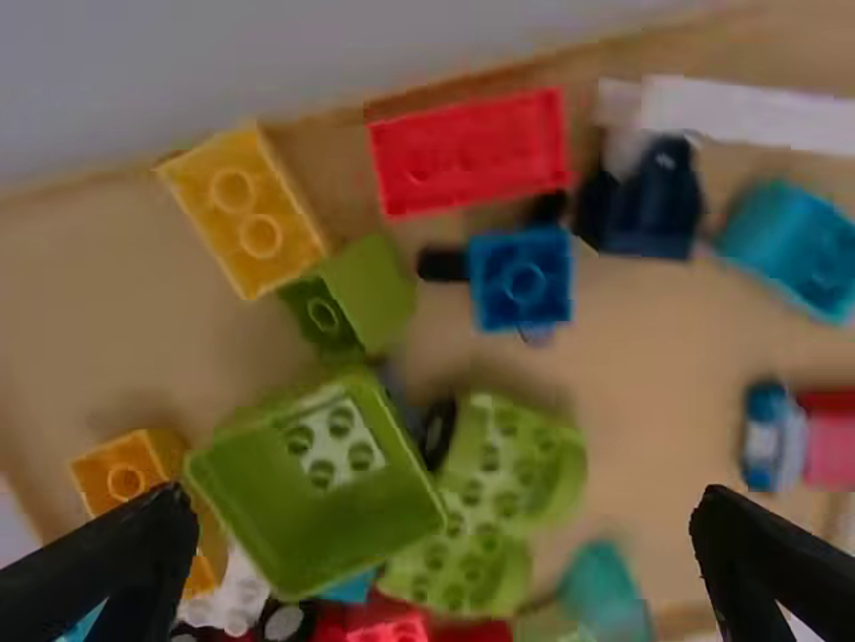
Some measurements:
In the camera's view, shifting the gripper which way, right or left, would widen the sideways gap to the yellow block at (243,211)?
right

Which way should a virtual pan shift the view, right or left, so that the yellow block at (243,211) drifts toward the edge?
right

